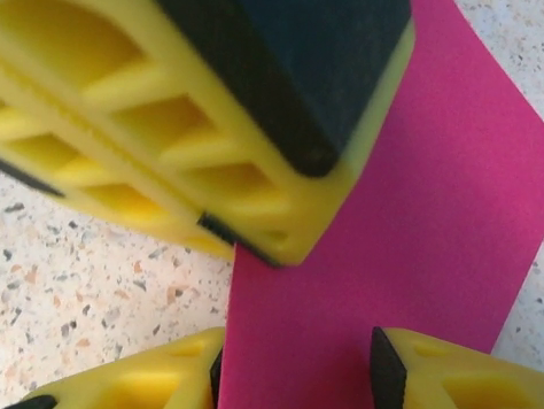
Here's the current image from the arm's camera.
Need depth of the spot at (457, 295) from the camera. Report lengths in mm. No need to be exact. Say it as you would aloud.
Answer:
One hundred twenty-three millimetres.
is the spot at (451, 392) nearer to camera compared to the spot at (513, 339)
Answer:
Yes.
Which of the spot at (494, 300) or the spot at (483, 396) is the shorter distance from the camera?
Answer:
The spot at (483, 396).
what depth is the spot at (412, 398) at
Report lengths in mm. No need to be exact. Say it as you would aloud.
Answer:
Sixty-four millimetres.
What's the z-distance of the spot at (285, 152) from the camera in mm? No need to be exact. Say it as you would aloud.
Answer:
Forty-one millimetres.
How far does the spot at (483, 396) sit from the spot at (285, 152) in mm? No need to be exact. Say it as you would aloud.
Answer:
Fifty-six millimetres.
